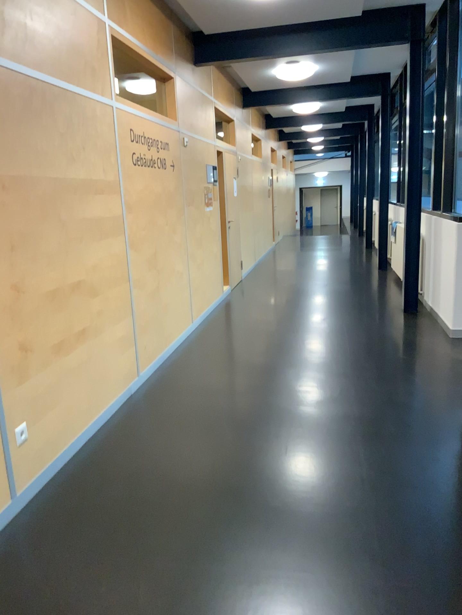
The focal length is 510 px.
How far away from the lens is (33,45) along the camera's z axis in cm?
262

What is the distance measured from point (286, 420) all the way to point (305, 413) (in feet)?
0.53

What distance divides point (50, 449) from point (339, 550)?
1.52 metres

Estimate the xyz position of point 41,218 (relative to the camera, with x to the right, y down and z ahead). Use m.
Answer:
(-0.96, -0.42, 2.61)

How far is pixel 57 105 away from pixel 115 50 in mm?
1191

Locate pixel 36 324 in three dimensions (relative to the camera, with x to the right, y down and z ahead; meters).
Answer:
(-0.97, 0.12, 2.56)

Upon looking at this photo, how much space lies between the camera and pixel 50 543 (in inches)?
86.6

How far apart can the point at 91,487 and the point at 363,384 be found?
6.86 ft

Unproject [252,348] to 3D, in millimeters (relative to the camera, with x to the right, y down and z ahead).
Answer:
(215, 451, 4852)

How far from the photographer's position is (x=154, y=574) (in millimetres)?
1979

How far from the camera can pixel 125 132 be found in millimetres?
3740

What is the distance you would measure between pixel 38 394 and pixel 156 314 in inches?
74.4

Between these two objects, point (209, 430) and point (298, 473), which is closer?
point (298, 473)

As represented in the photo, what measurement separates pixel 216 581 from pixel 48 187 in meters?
2.03

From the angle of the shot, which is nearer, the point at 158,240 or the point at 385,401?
the point at 385,401

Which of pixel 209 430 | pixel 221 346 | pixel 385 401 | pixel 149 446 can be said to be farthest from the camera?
pixel 221 346

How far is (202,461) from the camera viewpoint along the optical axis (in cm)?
281

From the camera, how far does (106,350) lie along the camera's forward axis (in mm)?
3385

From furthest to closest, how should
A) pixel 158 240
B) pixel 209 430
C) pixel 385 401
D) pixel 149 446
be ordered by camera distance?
pixel 158 240, pixel 385 401, pixel 209 430, pixel 149 446

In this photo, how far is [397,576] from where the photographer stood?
1904 mm

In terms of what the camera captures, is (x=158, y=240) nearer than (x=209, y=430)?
No

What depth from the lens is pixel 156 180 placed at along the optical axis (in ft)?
14.4

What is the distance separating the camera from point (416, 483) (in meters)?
2.50
